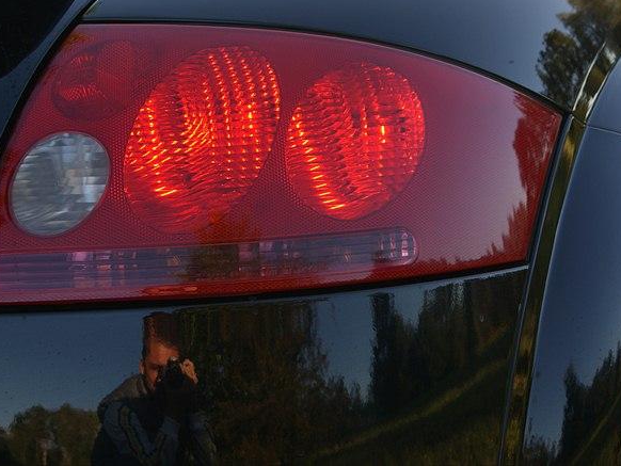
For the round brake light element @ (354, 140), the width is 9.3 cm.
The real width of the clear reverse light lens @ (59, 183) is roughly 7.9 cm.
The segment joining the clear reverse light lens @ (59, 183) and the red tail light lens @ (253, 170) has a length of 13.5 cm.
